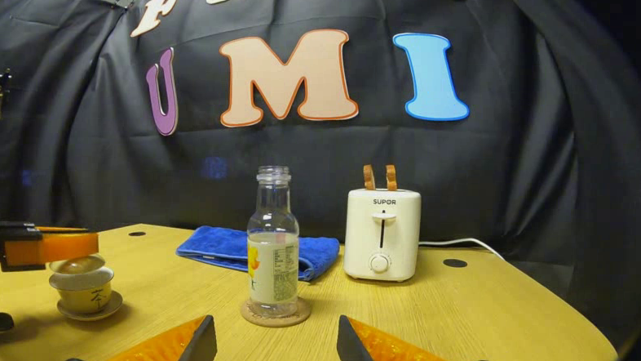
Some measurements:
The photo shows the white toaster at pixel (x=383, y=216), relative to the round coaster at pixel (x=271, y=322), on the right.
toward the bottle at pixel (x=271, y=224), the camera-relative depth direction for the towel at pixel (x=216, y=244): closer
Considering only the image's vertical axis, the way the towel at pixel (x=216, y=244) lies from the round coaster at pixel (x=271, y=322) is up.
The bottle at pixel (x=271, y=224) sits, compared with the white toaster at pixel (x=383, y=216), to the left in the photo.
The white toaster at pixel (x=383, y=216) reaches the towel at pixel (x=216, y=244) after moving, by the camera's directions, 11.4 inches to the left, 2.9 inches down and 6.5 inches forward.
